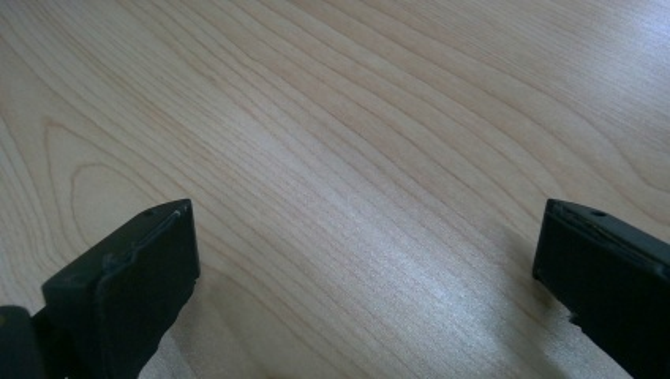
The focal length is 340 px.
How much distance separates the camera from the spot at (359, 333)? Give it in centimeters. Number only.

9.4

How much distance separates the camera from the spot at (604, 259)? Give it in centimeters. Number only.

6.4

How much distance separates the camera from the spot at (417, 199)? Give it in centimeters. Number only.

11.1

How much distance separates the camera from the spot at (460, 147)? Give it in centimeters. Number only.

11.9

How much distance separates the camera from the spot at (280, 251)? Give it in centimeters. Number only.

10.6

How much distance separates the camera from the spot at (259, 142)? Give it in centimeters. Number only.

12.4

